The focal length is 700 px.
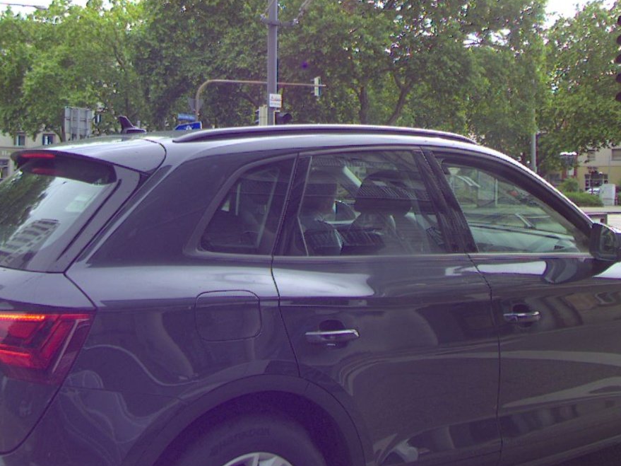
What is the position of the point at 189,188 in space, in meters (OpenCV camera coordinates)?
(-0.39, -0.14, 2.22)

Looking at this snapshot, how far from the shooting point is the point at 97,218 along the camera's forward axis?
203cm

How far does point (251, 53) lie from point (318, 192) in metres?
39.4

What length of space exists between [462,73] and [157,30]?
19101 millimetres

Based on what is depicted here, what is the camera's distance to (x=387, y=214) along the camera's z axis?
125 inches

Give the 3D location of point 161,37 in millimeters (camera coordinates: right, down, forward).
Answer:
(-9610, -12134, 43378)

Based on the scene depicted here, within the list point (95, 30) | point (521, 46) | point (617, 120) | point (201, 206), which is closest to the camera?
point (201, 206)

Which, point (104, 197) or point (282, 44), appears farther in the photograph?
point (282, 44)

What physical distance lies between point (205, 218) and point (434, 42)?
37.3 metres

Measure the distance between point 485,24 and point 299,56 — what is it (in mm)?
18791

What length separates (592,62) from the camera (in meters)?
76.8

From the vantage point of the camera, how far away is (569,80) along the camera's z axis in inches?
3100

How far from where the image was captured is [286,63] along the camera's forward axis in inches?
1498

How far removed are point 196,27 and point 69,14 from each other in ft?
40.9

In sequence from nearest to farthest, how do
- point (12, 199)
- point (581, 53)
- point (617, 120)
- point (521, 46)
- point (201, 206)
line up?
point (201, 206)
point (12, 199)
point (521, 46)
point (581, 53)
point (617, 120)

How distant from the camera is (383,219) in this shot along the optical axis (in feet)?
9.89

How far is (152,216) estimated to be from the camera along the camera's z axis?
6.99 feet

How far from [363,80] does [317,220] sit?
138 feet

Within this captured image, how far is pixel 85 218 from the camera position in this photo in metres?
2.06

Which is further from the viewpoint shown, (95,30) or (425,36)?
(95,30)

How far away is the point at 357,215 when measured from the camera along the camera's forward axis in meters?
3.16

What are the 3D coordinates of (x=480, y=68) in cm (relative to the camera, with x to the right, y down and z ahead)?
(982, -933, 4207)

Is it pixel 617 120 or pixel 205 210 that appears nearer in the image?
pixel 205 210
